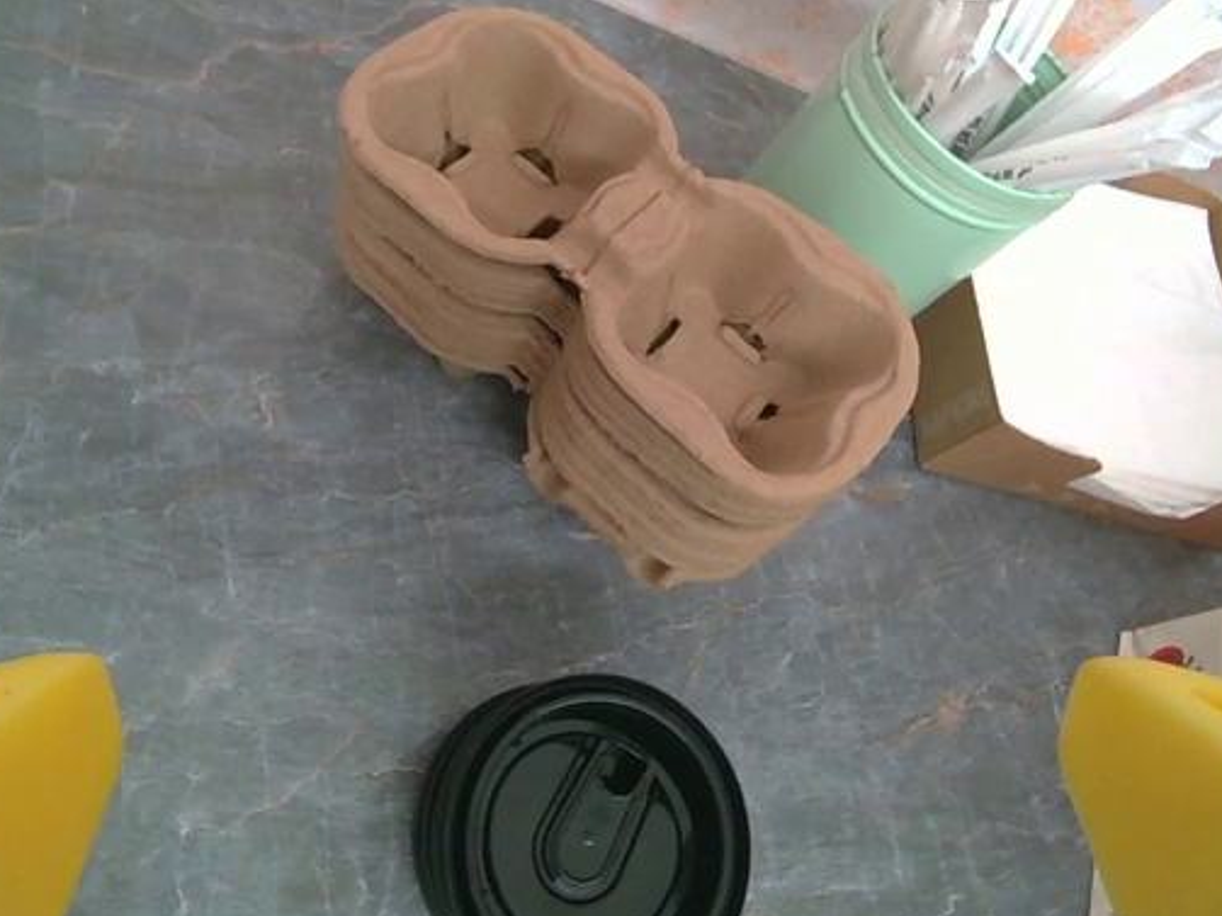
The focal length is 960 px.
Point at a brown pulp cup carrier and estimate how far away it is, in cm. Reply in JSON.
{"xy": [715, 358], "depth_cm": 34.9}
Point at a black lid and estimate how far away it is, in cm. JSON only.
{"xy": [579, 800], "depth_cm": 28.8}
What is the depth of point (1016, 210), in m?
0.352
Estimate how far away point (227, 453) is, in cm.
35.6
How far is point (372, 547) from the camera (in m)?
0.360
